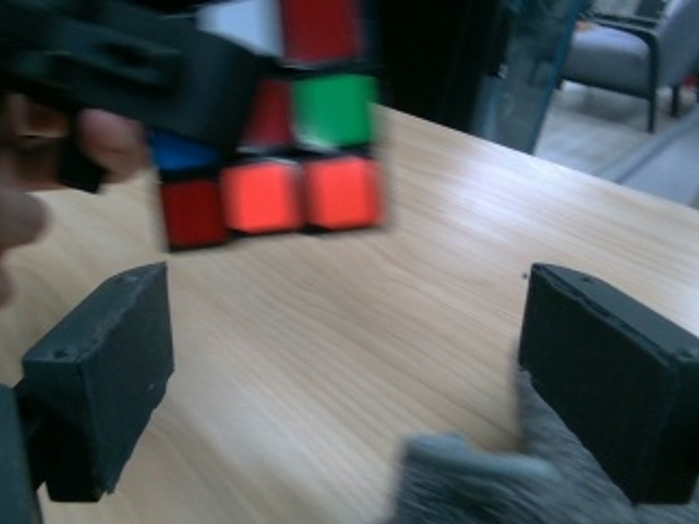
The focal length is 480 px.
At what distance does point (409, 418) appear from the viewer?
219 millimetres

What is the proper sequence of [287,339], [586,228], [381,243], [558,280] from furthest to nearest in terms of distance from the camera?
[586,228]
[381,243]
[287,339]
[558,280]

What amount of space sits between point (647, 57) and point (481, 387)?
9.945 ft

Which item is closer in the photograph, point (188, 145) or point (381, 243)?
point (188, 145)

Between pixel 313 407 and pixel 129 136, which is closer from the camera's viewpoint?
pixel 129 136

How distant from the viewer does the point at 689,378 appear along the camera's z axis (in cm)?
6.7

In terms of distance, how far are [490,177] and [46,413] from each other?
1.454ft

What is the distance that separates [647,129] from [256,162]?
3307mm

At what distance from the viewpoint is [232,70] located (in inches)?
3.87

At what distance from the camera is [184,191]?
11.1 cm

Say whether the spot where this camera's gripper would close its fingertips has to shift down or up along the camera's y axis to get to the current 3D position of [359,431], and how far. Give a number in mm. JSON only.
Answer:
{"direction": "down", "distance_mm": 68}

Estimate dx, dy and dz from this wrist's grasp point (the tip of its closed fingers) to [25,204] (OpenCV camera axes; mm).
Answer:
(-106, -26, 35)

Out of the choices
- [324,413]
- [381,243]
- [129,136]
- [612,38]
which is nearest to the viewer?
[129,136]

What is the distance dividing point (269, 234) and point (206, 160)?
0.076 ft

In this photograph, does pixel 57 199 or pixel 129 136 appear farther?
pixel 57 199

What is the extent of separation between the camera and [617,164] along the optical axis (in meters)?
2.283

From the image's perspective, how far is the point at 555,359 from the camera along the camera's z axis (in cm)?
9.2

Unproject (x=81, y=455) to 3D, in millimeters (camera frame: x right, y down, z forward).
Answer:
(-38, 28, 64)

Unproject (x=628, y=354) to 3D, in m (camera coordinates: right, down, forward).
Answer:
(0.041, 0.014, 0.074)

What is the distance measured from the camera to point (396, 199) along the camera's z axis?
40.2 cm

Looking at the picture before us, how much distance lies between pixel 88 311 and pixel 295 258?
9.52 inches

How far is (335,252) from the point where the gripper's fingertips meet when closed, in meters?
0.214

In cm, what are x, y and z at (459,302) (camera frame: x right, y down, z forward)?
(6.6, 2.4, 29.4)

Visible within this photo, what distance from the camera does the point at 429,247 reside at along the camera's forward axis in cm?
34.3

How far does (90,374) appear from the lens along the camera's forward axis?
0.062m

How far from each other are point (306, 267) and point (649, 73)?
3.006m

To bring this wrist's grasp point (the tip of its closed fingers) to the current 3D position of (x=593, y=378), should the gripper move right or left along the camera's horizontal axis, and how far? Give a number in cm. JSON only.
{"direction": "right", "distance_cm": 4.1}
